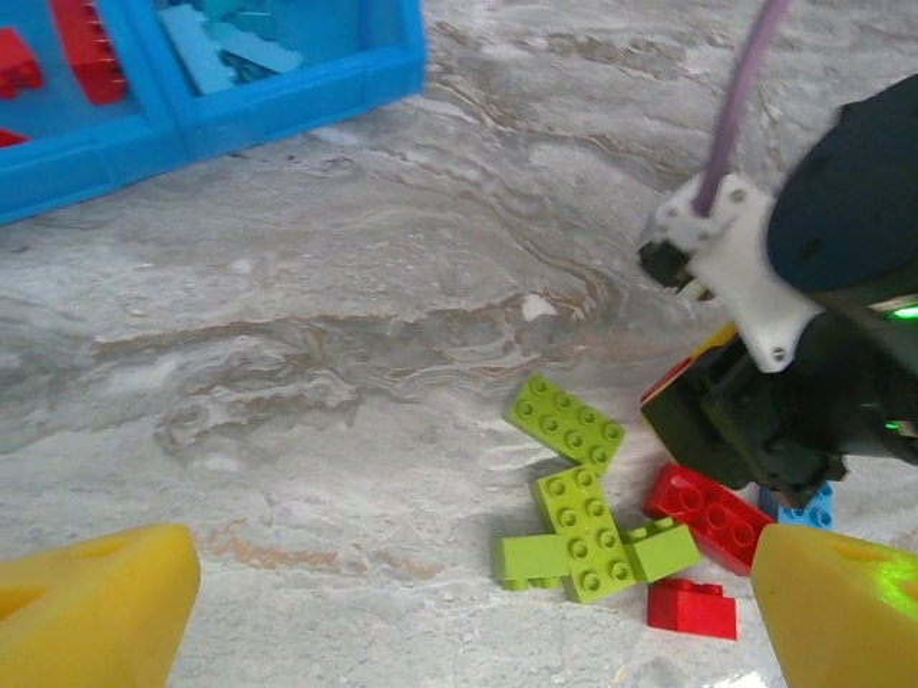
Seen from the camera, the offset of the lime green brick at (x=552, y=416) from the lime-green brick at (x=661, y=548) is 0.049 metres left, 0.061 metres up and 0.036 metres forward.
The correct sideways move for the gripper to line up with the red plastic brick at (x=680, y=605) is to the right.
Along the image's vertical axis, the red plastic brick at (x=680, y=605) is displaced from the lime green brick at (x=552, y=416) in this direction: down.
